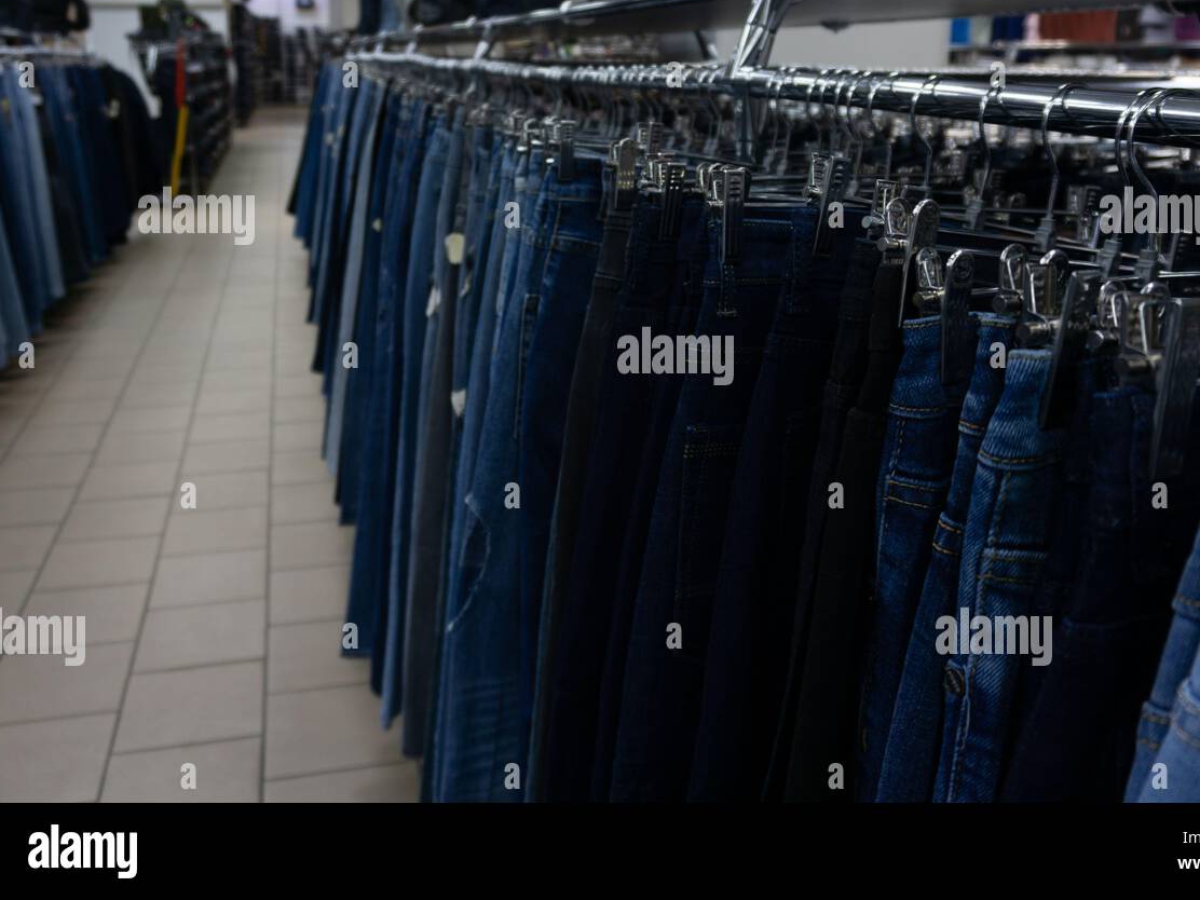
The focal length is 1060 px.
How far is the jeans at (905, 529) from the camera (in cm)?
86.7
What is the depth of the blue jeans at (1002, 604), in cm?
76.7
